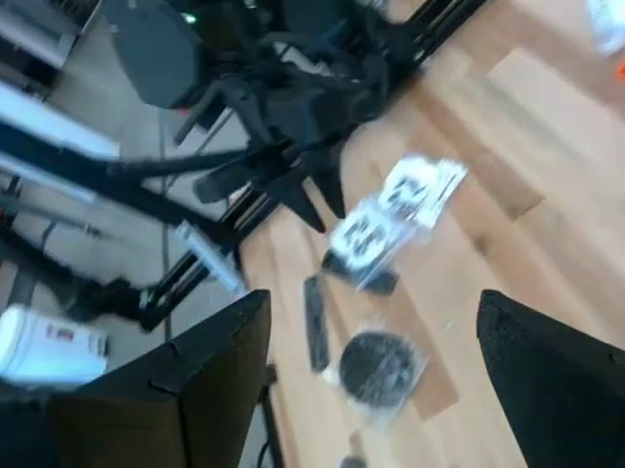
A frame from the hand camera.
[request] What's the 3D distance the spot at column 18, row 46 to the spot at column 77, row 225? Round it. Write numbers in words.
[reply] nine feet
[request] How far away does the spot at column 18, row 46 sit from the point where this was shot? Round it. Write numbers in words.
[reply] sixteen feet
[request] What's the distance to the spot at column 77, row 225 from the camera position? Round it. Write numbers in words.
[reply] twelve feet
